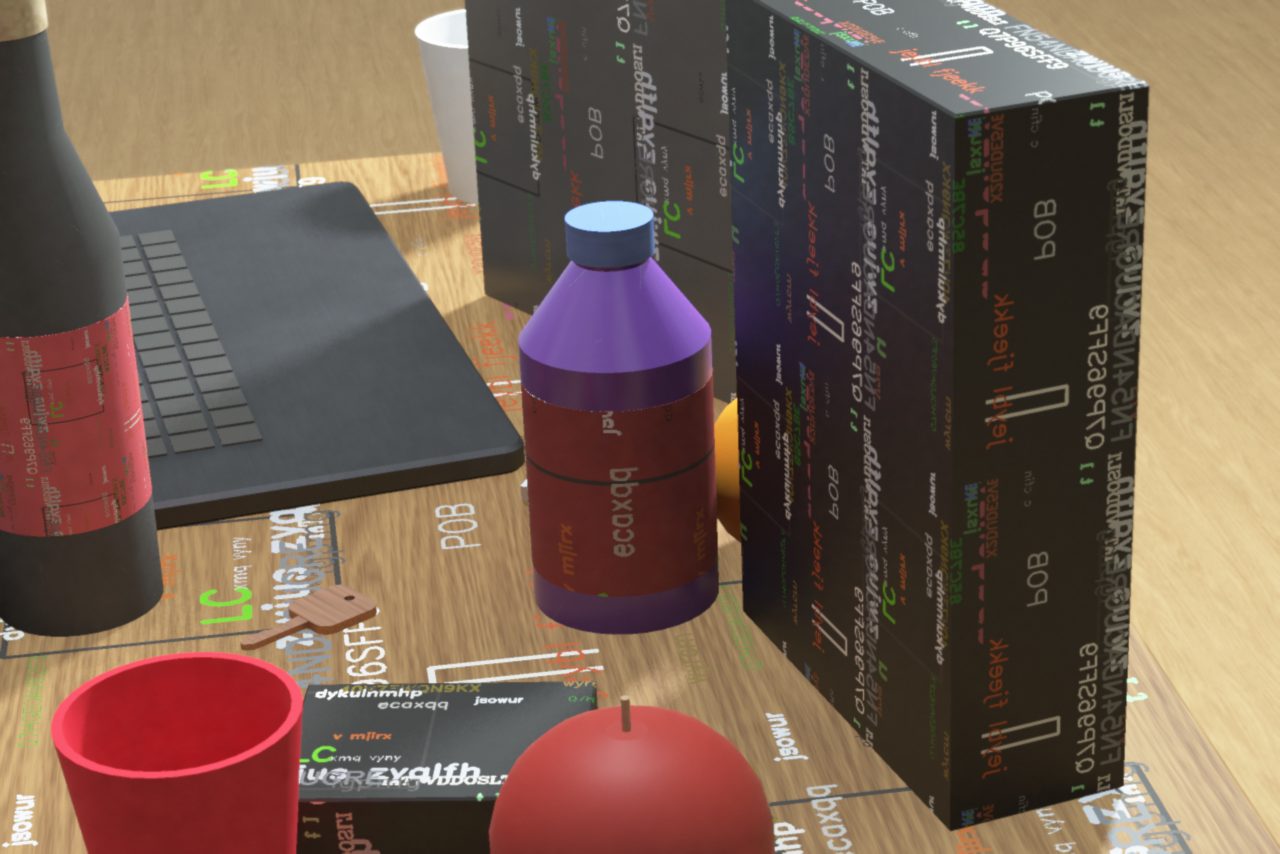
<question>How far off is the box seen at x=417, y=761 from whoever took this picture? In centimeters, please.</question>
<answer>About 83.4 centimetres</answer>
<question>Guess how far the spot at x=146, y=395 is from the lens. In centimeters, please.</question>
<answer>About 114.2 centimetres</answer>
<question>Camera-to-key seen at x=319, y=615 range? In centimeters, please.</question>
<answer>About 97.7 centimetres</answer>
<question>i need the depth for the bottle seen at x=619, y=435
In centimeters, please.</question>
<answer>About 93.1 centimetres</answer>
<question>I need to know: is the spot at x=331, y=284 nearer the camera than the spot at x=984, y=847 is? Answer yes or no.</question>
<answer>No</answer>
<question>camera to the spot at x=776, y=790 distance pls
In centimeters, please.</question>
<answer>About 86.4 centimetres</answer>
<question>From this vantage point, how far off is the spot at x=274, y=200? In centimeters, please.</question>
<answer>About 136.5 centimetres</answer>
<question>Tell me the distance from the viewpoint to the spot at x=543, y=10. In centimeters, please.</question>
<answer>About 116.5 centimetres</answer>
